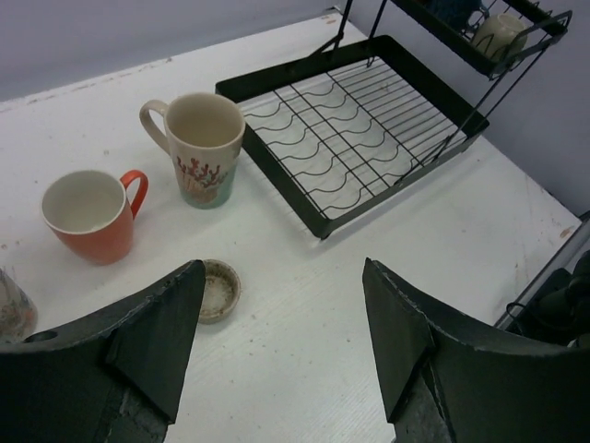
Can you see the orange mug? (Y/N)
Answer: Y
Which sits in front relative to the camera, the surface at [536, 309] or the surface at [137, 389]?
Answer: surface at [137, 389]
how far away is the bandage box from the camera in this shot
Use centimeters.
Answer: not in frame
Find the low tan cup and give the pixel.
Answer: [219, 289]
